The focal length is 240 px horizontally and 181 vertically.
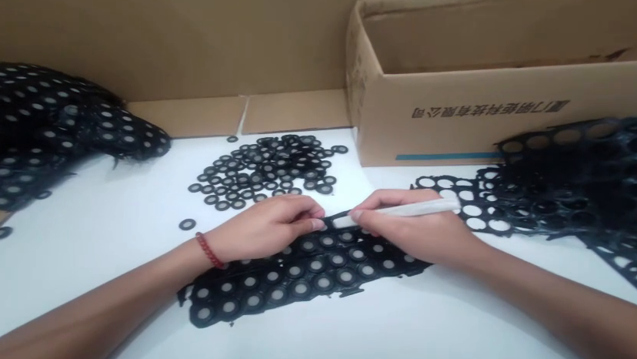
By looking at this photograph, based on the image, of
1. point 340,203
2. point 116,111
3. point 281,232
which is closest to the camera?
point 281,232

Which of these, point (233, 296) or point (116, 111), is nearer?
point (233, 296)

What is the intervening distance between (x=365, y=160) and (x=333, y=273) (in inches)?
7.80

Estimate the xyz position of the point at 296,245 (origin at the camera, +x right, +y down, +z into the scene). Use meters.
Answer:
(-0.023, 0.092, 0.245)

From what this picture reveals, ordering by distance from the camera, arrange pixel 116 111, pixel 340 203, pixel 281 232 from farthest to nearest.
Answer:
pixel 116 111 → pixel 340 203 → pixel 281 232

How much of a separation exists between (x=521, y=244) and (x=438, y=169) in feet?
0.479

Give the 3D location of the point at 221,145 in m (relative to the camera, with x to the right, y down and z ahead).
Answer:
(-0.158, -0.072, 0.401)

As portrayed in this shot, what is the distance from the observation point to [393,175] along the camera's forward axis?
334 millimetres

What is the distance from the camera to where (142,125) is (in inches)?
14.58

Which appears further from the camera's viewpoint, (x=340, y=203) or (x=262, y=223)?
(x=340, y=203)

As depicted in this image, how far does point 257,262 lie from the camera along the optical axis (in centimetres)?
24.0

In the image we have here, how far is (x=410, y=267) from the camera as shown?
0.230 meters

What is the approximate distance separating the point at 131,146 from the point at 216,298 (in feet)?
0.968

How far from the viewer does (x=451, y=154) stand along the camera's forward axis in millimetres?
316

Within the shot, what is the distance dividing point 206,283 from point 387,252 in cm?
18.6

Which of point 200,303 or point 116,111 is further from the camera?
point 116,111

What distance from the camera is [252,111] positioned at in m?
0.504

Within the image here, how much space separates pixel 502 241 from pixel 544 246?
1.59 inches

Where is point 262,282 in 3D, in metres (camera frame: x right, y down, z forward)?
(-0.054, 0.132, 0.222)

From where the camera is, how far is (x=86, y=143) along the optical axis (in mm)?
314

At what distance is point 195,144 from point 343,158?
247 mm

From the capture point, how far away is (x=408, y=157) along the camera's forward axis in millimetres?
322

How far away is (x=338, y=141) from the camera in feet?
1.297
